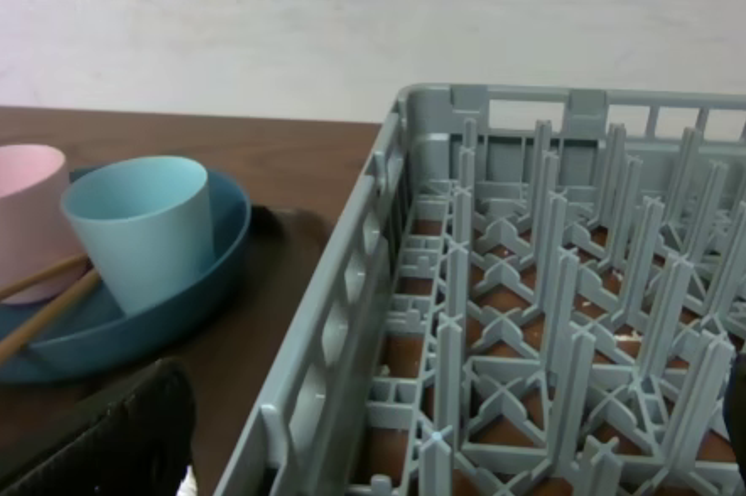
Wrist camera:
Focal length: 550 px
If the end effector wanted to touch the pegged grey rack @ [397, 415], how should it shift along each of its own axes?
1.0 inches to the left, then 5.4 inches down, then 5.2 inches forward
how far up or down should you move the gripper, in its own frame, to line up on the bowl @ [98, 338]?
4.2 inches down
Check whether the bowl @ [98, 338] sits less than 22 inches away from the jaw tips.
yes
